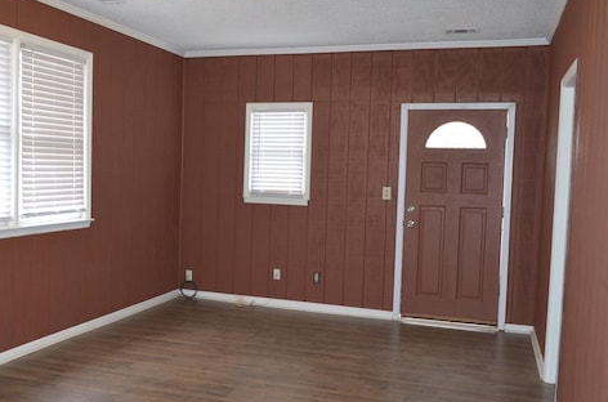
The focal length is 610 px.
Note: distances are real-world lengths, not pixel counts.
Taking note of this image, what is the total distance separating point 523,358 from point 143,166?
3.60 metres

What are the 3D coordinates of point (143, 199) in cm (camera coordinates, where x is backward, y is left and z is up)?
(-561, 150, 2)

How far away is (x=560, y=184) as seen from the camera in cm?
408

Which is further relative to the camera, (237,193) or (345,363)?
(237,193)

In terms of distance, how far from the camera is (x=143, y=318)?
5370 mm

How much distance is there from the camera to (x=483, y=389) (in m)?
3.96

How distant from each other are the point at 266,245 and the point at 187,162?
1209 millimetres

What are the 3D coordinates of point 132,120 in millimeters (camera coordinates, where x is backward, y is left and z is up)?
(-5325, 1533, 717)

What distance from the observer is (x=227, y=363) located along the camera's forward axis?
4.23m

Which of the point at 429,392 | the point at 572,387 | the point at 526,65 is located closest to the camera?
the point at 572,387

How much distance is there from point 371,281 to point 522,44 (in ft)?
8.19

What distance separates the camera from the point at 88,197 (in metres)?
4.77

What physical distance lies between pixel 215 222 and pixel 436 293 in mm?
2292

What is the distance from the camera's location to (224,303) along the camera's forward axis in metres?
6.16

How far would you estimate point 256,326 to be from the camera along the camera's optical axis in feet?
17.4

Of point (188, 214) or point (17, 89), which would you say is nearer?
point (17, 89)

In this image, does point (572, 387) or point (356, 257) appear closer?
point (572, 387)

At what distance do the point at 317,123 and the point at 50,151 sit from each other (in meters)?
2.56

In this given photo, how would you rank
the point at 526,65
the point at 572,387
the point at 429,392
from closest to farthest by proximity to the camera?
1. the point at 572,387
2. the point at 429,392
3. the point at 526,65

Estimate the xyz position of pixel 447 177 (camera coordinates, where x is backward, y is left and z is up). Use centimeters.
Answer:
(-560, -130, 22)

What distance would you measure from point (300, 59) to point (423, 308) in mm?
2642

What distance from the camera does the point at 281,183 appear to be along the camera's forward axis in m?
6.03

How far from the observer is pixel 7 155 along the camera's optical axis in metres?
3.90
